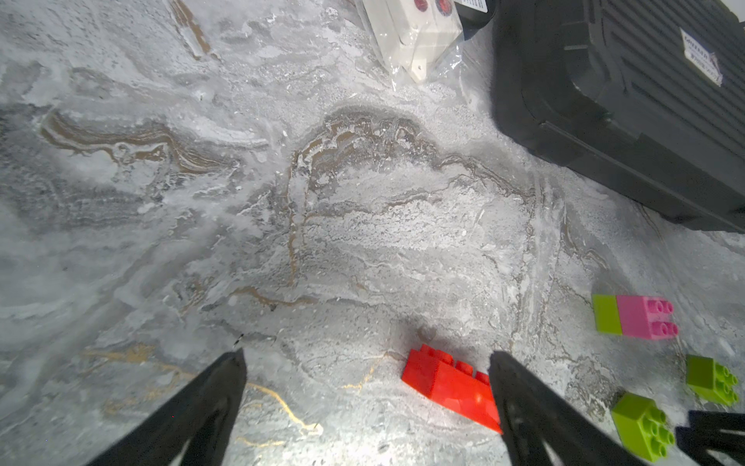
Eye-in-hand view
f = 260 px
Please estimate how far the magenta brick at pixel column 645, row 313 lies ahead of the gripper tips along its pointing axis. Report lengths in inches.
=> Around 3.6 inches to go.
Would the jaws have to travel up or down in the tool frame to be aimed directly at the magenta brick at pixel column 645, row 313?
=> Go down.
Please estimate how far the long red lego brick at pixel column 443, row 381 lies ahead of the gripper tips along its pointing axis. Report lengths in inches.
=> Around 1.1 inches to go.
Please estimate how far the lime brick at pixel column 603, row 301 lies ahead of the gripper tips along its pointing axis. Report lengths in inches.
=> Around 4.6 inches to go.
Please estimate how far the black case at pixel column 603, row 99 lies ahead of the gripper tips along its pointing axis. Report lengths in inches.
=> Around 5.5 inches to go.
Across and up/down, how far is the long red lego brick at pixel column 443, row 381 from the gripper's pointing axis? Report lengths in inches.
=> Move 1.7 inches right and 2.0 inches down.
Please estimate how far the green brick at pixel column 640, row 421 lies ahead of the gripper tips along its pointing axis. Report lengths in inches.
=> Around 2.2 inches to go.
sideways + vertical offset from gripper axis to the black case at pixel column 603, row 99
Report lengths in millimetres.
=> The gripper should go 170 millimetres right and 76 millimetres up.
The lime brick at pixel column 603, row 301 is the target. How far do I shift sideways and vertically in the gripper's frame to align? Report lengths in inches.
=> Aligning the claw with the lime brick at pixel column 603, row 301 in the end effector's frame takes 8.5 inches right and 3.2 inches down.
